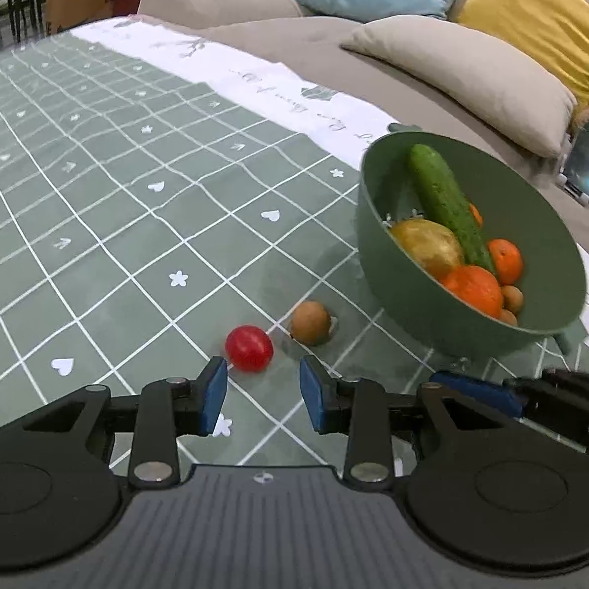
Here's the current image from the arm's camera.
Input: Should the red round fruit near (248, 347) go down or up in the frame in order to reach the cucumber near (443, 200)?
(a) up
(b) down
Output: (a) up
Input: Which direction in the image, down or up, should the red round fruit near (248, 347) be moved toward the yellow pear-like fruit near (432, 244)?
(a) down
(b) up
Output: (b) up
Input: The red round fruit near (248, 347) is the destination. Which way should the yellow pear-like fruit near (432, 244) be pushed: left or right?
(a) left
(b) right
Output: (a) left
